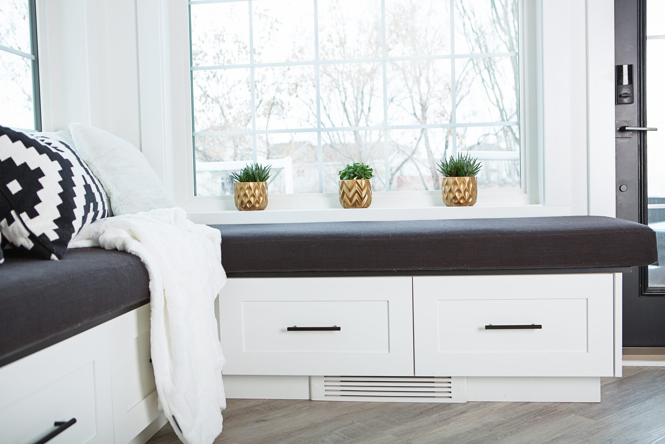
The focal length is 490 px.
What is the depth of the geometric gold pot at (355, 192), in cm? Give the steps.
Edges: (338, 193), (372, 193)
Real size ≈ 15.2 cm
Size in pixels = 372 - 338 = 34 px
Distance = focal length × real size / size in pixels = 490 × 15.2 / 34 = 219.1 cm
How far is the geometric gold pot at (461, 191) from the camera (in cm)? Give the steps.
Edges: (441, 191), (477, 191)
Real size ≈ 16.1 cm
Size in pixels = 477 - 441 = 36 px
Distance = focal length × real size / size in pixels = 490 × 16.1 / 36 = 219.1 cm
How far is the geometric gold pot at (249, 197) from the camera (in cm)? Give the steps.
Edges: (234, 196), (268, 196)
Real size ≈ 15.8 cm
Size in pixels = 268 - 234 = 34 px
Distance = focal length × real size / size in pixels = 490 × 15.8 / 34 = 227.7 cm
